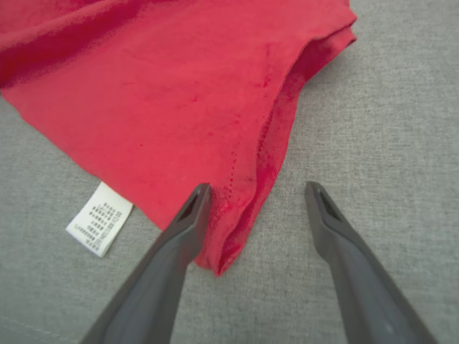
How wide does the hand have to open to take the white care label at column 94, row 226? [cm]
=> About 3.0 centimeters across.
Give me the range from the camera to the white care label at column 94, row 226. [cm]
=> Close to 11.8 centimeters.
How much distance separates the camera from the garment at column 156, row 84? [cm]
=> Its depth is about 13.8 centimeters.
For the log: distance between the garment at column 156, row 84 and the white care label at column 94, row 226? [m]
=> Best guess: 0.085 meters.
